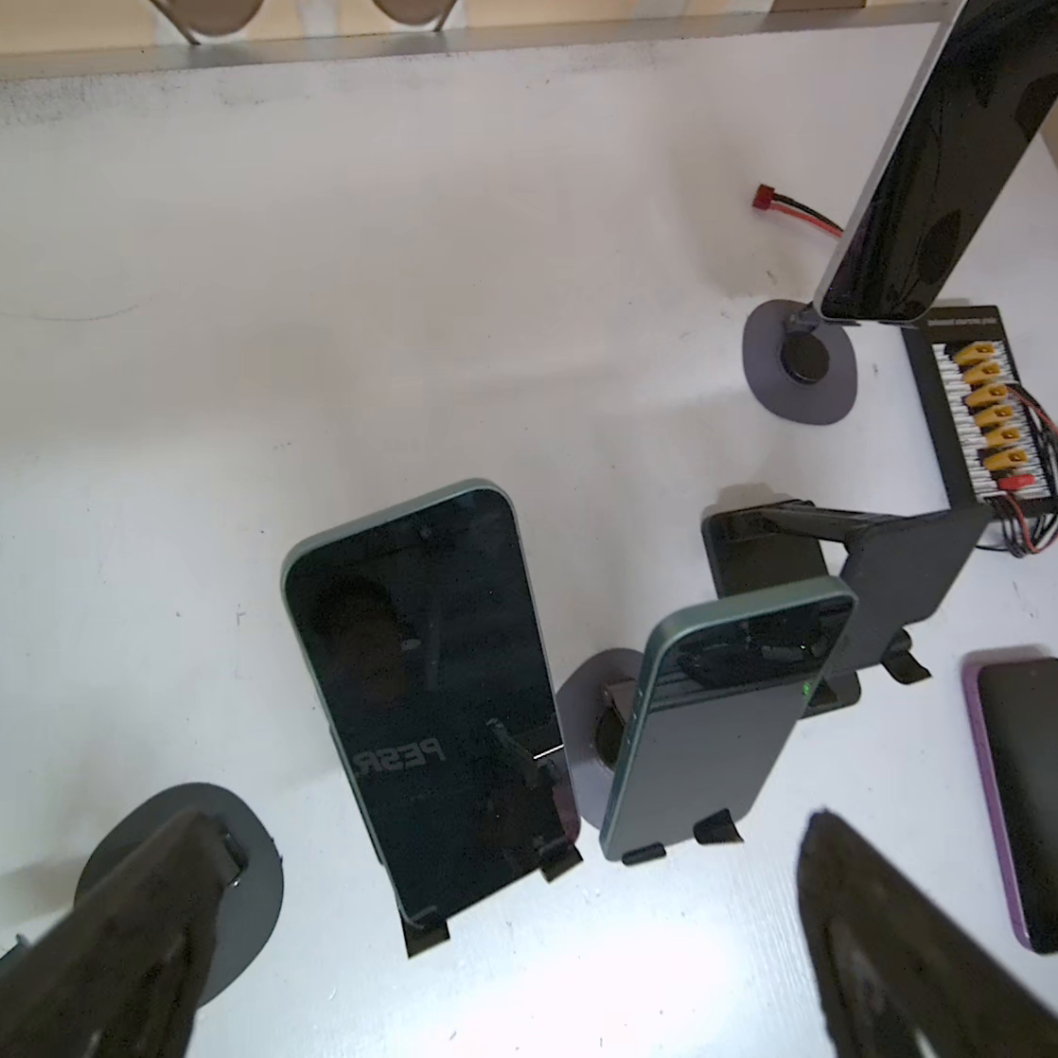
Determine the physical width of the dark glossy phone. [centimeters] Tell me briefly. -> That'd be about 7.1 centimetres.
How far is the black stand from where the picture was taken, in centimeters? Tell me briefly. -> Depth: 22.8 centimetres.
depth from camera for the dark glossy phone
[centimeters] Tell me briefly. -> 20.2 centimetres from the camera.
